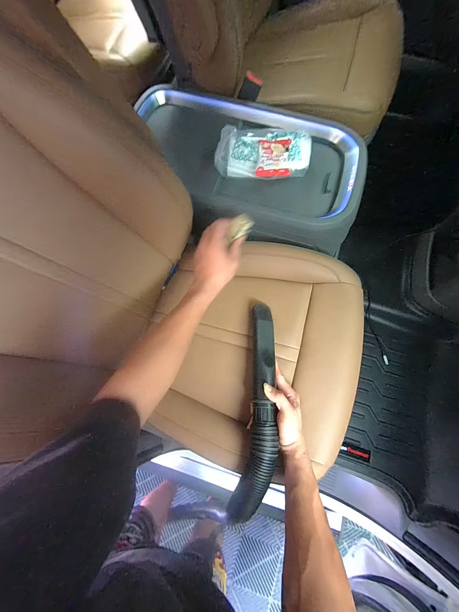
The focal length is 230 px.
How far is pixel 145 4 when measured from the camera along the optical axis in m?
0.58

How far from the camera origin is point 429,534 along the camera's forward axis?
0.63 metres

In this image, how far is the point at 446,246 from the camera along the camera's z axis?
2.307ft

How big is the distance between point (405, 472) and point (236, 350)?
0.67 metres

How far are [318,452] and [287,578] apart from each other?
0.639 feet

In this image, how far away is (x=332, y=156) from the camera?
1.950 ft

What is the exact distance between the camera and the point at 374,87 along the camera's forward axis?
0.67 m

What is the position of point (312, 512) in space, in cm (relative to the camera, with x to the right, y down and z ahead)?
(12.1, 30.0, 34.0)

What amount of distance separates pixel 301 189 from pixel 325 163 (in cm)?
8.1

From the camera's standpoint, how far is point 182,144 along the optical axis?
28.02 inches

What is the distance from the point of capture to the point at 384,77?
66.8 centimetres

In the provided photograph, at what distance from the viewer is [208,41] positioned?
539 mm

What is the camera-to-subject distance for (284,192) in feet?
2.03

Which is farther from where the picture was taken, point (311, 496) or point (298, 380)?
point (298, 380)

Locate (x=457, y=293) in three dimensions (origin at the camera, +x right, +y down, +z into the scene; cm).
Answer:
(67.8, -3.6, 69.9)

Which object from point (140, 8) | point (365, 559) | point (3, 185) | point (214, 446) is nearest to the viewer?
point (3, 185)

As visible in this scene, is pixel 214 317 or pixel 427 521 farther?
pixel 427 521

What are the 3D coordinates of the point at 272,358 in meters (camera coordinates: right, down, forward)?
(0.089, 0.107, 0.479)

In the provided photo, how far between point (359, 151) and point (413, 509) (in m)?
0.98

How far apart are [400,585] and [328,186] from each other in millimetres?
1195

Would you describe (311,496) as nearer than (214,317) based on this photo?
Yes

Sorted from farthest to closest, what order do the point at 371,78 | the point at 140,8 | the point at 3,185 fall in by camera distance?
the point at 371,78 > the point at 140,8 > the point at 3,185

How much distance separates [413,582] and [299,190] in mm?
1178
